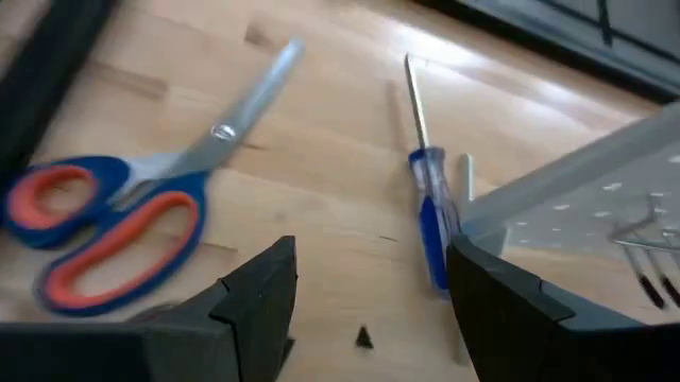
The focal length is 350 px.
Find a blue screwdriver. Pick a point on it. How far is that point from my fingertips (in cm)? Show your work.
Where the fingertips would meet: at (374, 254), depth ≈ 11.0 cm
Blue screwdriver: at (438, 213), depth ≈ 21.8 cm
Forward = object depth - fingertip depth = 21.8 - 11.0 = 10.8 cm
Right of the fingertips ≈ 5.1 cm
Down from the fingertips ≈ -0.7 cm
Straight-line distance = sqrt(forward^2 + right^2 + down^2) = sqrt(10.8^2 + 5.1^2 + (-0.7)^2) = 12.0 cm
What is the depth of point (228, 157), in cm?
20.4
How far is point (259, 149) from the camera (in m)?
0.211
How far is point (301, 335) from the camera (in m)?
0.187
